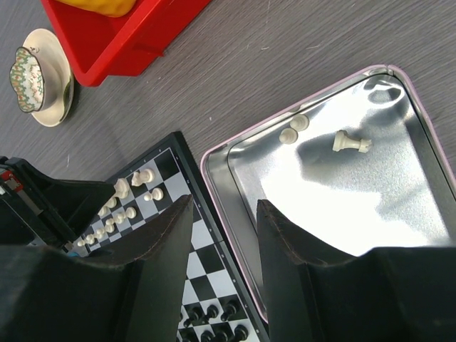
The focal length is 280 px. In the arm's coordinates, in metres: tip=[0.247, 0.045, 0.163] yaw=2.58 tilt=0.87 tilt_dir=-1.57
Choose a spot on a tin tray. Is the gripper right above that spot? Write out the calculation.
Tin tray: pixel (388, 195)
Where the gripper would land: (306, 167)
Offset right in the image ≈ 0.073 m
Offset up in the image ≈ -0.018 m
Image right, in the arm's axes = (cos(yaw), sin(yaw)) = (cos(2.58), sin(2.58)) = (-0.846, 0.533)
Image up, in the arm's axes = (-sin(yaw), cos(yaw)) = (-0.533, -0.846)
Move = offset right × image right + offset up × image up = 0.073 × (-0.846, 0.533) + (-0.018) × (-0.533, -0.846) = (-0.052, 0.054) m
New position = tip + move = (0.247, 0.045) + (-0.052, 0.054) = (0.195, 0.099) m
Distance to move = √((-0.052)² + 0.054²) = 0.075 m
Lined up (within 0.02 m)? 0.075 ≥ 0.02, so no
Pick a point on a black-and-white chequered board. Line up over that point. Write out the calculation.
Black-and-white chequered board: pixel (214, 283)
Where the gripper would land: (306, 167)
Offset right in the image ≈ -0.099 m
Offset up in the image ≈ -0.151 m
Image right, in the arm's axes = (cos(yaw), sin(yaw)) = (cos(2.58), sin(2.58)) = (-0.846, 0.533)
Image up, in the arm's axes = (-sin(yaw), cos(yaw)) = (-0.533, -0.846)
Move = offset right × image right + offset up × image up = -0.099 × (-0.846, 0.533) + (-0.151) × (-0.533, -0.846) = (0.164, 0.075) m
New position = tip + move = (0.247, 0.045) + (0.164, 0.075) = (0.411, 0.120) m
Distance to move = √(0.164² + 0.075²) = 0.180 m
Lined up to begin with (within 0.02 m)? 0.180 ≥ 0.02, so no
